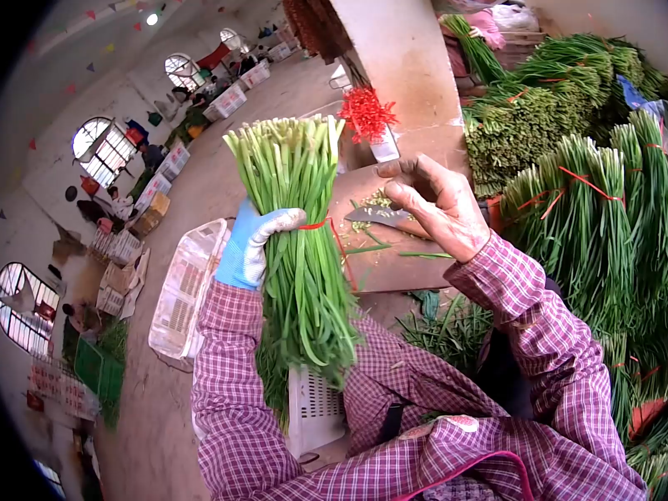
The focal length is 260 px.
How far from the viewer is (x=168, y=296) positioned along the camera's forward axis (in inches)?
44.52

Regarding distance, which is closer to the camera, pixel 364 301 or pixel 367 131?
pixel 367 131

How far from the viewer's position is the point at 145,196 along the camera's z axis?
285.4cm

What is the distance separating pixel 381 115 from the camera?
0.685 metres

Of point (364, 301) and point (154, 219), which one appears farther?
point (154, 219)

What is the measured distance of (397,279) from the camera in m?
0.548

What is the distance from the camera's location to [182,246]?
129.6 cm

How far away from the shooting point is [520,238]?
0.613 m

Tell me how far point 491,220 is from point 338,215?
614mm

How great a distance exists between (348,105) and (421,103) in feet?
0.774

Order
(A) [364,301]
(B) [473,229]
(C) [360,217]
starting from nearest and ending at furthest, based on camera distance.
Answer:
(B) [473,229]
(C) [360,217]
(A) [364,301]

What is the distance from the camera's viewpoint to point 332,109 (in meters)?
1.155

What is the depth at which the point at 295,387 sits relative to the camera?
1.859ft

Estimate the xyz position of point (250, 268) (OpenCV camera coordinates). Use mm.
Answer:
(-99, 22, 293)

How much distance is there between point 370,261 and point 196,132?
4.476 metres

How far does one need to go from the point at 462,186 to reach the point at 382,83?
2.070 feet

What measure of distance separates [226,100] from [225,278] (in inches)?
157.06

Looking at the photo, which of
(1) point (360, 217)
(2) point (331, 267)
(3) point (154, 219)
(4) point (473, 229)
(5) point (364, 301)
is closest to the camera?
(4) point (473, 229)

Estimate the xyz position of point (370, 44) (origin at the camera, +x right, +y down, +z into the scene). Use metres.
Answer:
(0.084, -0.579, 0.545)

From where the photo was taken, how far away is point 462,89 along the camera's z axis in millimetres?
1109

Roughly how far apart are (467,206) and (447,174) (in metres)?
0.035

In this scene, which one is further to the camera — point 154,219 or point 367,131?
point 154,219

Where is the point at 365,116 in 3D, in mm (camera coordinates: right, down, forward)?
(85, -397, 684)
